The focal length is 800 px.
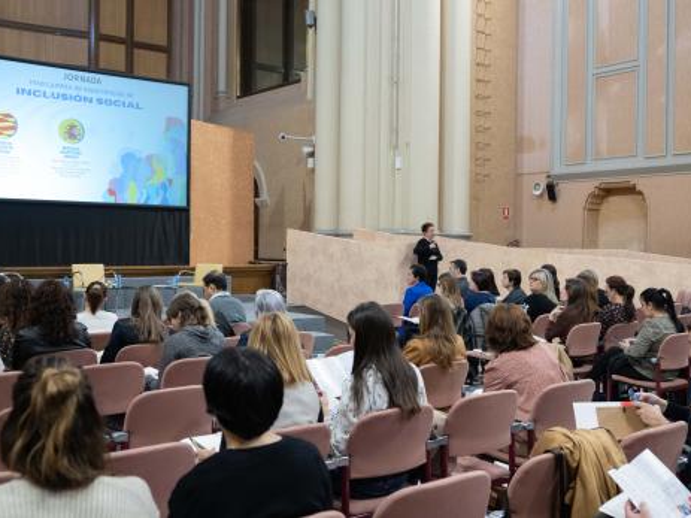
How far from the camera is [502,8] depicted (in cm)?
1380

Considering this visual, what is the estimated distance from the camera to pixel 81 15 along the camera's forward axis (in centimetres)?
1754

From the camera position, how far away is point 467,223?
43.1ft

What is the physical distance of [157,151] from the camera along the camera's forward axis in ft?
39.1

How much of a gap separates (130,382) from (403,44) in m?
9.61

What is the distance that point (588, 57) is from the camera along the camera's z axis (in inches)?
505

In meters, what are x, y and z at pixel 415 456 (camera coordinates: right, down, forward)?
(0.28, 0.77, 3.12)

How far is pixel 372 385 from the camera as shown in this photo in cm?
319

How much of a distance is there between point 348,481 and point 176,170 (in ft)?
32.4

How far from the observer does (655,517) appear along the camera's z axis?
206cm

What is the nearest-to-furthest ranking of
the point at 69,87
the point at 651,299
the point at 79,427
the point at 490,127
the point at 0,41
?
the point at 79,427
the point at 651,299
the point at 69,87
the point at 490,127
the point at 0,41

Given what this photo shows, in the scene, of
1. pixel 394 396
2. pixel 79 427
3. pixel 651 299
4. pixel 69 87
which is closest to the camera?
pixel 79 427

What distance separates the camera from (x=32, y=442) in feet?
5.42

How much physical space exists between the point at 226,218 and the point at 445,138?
3.93 m

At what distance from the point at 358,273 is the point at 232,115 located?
818 cm

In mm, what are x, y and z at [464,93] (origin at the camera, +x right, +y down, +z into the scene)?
(1916, -2655, 12727)

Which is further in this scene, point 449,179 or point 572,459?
point 449,179

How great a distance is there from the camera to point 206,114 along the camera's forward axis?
18355 mm

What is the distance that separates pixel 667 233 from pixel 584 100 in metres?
2.62

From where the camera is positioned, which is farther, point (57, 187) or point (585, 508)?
point (57, 187)

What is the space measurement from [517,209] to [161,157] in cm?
619

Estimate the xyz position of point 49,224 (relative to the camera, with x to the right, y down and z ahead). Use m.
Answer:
(-4.12, -0.48, 11.20)

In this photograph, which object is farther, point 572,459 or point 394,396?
point 394,396
